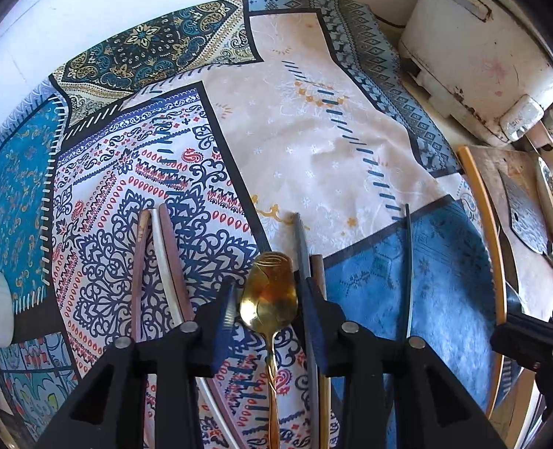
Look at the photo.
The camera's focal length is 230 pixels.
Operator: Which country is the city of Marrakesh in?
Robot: Marrakesh is in Morocco.
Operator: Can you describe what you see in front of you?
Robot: A patchwork cloth with patterned, cream and blue sections covers a surface, with several thin sticks and a shiny gold spoon lying on it. Black gripper fingers reach in from the bottom, on either side of the spoon. A worn, cream-coloured metal object sits in the top right corner.
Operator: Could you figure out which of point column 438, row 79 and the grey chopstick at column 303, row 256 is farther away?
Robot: Of point column 438, row 79 and the grey chopstick at column 303, row 256, the one sitting further away is point column 438, row 79.
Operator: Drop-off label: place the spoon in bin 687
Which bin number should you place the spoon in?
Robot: Bin 687
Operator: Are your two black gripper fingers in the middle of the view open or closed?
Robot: Open
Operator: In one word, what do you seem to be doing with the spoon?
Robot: Grasping
